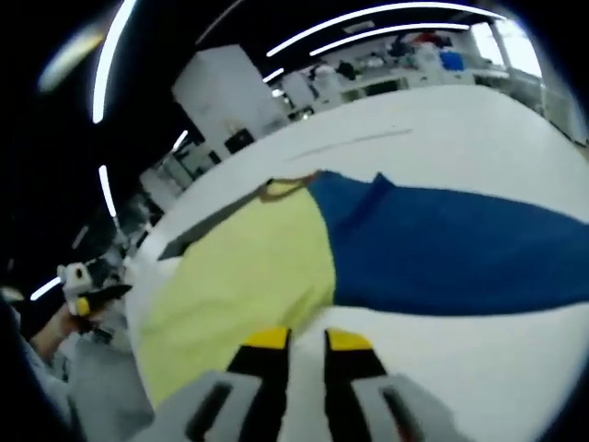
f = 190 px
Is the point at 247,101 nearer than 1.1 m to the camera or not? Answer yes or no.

No.

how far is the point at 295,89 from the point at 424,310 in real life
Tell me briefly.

Close to 2.572 m.

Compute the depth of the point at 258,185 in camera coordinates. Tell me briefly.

I'd say 0.425 m.

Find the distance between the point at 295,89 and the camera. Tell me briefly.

Estimated at 1.859 m.

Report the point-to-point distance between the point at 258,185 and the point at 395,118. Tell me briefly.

Around 0.367 m, point to point.

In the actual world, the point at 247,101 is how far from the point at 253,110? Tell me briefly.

About 0.174 m.

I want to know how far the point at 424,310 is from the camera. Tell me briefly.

0.101 m.

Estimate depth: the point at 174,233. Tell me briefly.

It's about 0.594 m away.

